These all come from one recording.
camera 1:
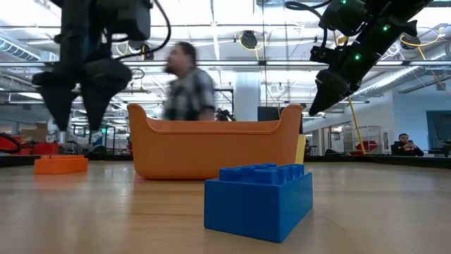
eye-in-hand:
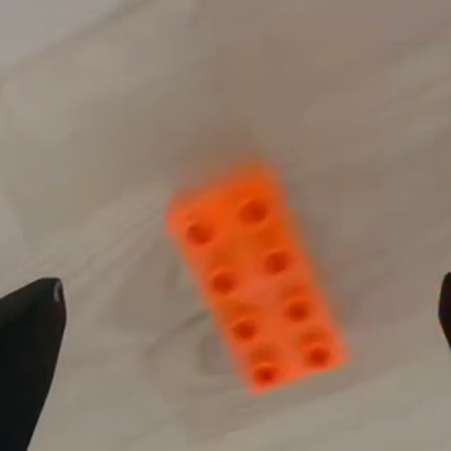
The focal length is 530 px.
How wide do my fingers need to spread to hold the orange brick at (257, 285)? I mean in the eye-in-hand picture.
For the orange brick at (257, 285), the width is 32 millimeters.
